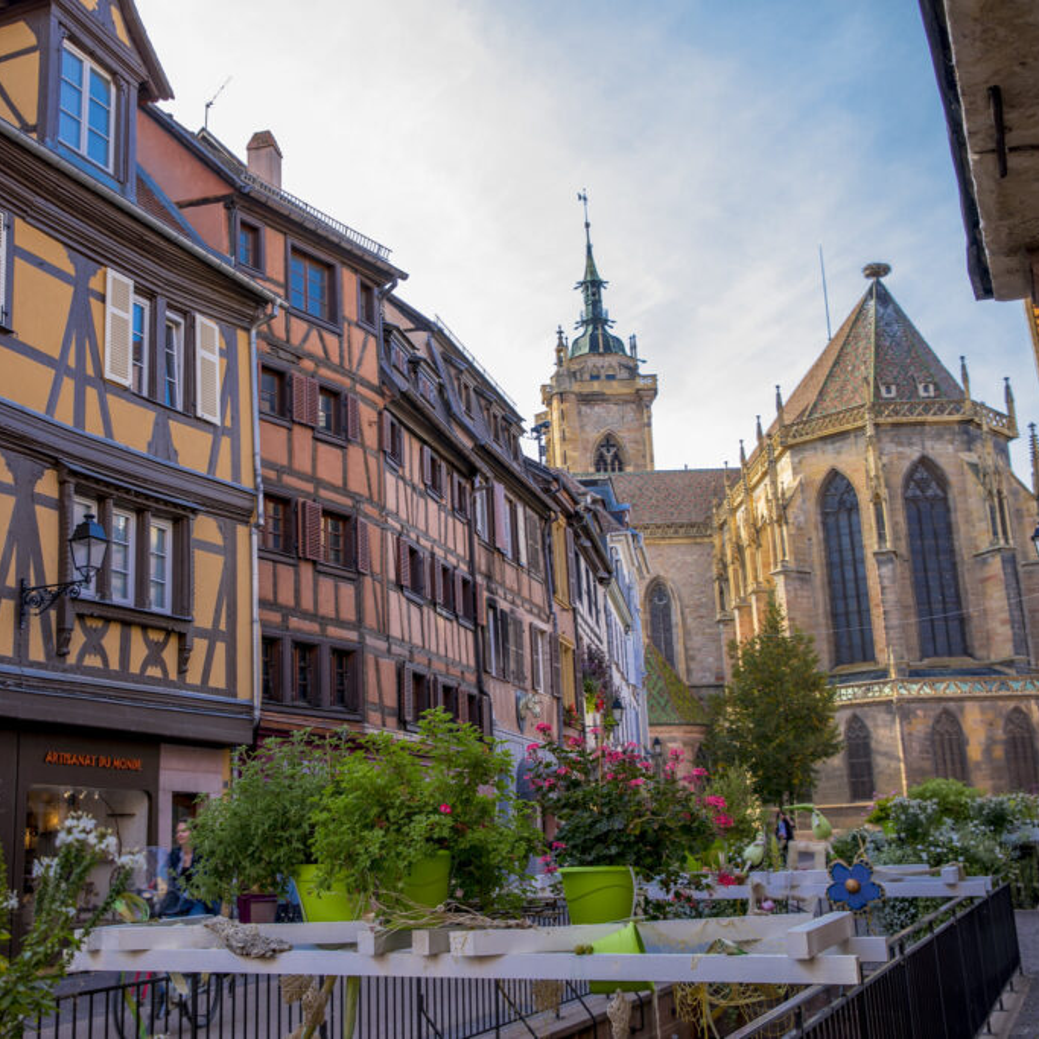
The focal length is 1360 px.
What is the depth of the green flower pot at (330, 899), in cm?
594.9
